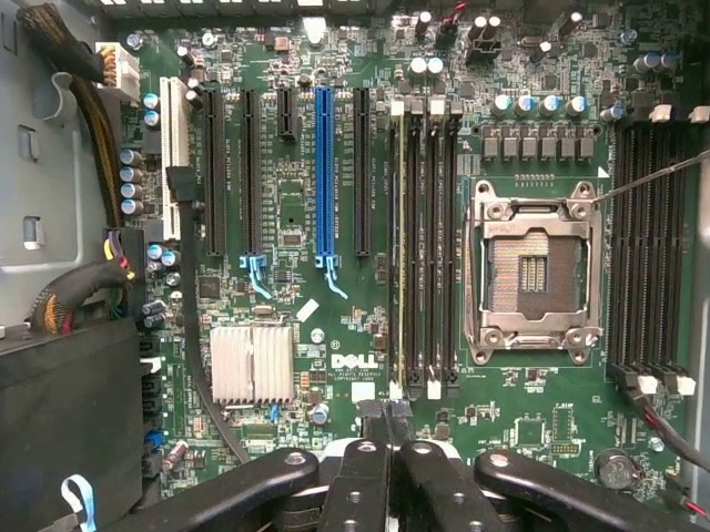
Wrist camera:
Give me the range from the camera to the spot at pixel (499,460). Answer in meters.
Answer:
about 0.10 m
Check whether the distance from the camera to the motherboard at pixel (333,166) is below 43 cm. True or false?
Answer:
true
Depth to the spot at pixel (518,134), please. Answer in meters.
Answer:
about 0.24 m
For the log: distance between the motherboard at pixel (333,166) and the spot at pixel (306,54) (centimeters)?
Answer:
about 6 cm
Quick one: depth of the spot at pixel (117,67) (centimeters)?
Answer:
about 22 cm
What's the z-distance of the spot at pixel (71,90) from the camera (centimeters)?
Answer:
about 21 cm
